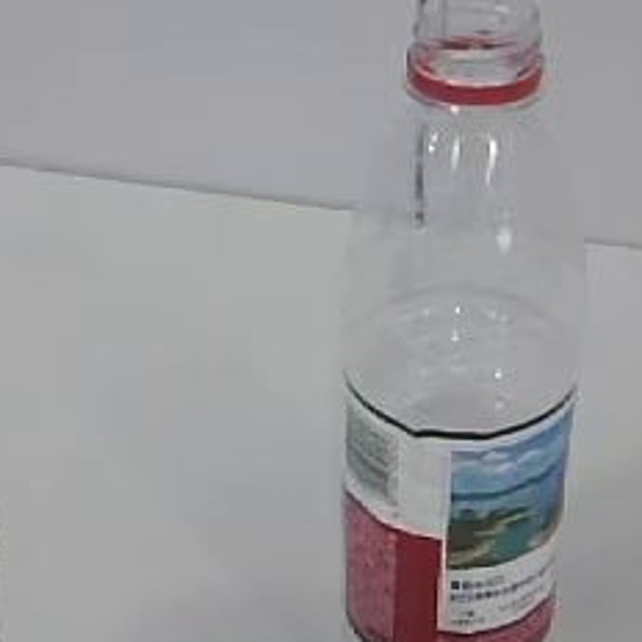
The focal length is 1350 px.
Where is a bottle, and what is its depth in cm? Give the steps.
Pixel: (466, 258)
Endpoints: (343, 363), (575, 379)
Span in pixels = √((575 − 343)² + (379 − 363)²) = 233 px
Physical span ≈ 5.8 cm
Distance = focal length × physical span ÷ span in pixels = 1350 × 5.8 ÷ 233 = 33.6 cm
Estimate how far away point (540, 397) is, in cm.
33.3
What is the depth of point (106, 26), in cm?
64.6
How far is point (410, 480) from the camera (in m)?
0.342
